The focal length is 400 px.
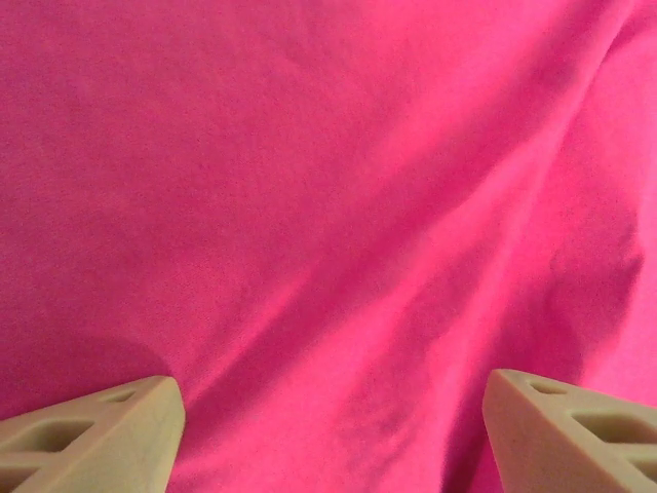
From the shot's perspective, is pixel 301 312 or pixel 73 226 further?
pixel 301 312

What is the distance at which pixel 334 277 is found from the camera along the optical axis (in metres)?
0.102

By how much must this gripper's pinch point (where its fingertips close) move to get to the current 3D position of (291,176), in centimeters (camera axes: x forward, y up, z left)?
(0.2, 5.0, 0.9)

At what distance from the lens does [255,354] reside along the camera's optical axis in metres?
0.096

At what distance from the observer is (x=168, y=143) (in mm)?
84

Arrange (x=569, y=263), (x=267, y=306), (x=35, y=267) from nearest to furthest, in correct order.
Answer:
(x=35, y=267) → (x=267, y=306) → (x=569, y=263)

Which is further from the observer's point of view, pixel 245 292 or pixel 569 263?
pixel 569 263

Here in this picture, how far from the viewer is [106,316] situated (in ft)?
0.267

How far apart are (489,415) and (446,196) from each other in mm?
57

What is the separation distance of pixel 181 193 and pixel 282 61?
3.8 centimetres

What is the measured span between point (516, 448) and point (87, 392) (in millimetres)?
88

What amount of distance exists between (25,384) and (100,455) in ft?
0.087

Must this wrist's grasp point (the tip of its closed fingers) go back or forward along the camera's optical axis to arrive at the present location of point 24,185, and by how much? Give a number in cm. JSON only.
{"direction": "back", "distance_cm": 2.0}

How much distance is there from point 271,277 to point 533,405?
2.36 inches

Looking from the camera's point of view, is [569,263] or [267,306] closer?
[267,306]

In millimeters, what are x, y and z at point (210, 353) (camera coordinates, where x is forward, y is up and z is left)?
(91, -25, 26)

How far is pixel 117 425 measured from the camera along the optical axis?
0.069 metres

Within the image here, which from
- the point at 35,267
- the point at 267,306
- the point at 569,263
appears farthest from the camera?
the point at 569,263

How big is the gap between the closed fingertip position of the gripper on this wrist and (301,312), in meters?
0.019

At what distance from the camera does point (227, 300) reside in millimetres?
92

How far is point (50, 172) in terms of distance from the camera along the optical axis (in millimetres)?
75

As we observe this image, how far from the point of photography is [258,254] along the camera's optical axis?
95 mm

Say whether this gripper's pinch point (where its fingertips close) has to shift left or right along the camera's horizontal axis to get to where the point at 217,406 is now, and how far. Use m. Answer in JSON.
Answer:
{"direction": "left", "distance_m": 0.026}

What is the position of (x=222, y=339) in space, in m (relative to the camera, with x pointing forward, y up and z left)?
(0.092, -0.022, 0.023)

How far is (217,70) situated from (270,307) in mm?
55

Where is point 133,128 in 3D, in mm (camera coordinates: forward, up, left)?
(81, 23, 39)

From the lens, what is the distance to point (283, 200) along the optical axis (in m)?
0.096
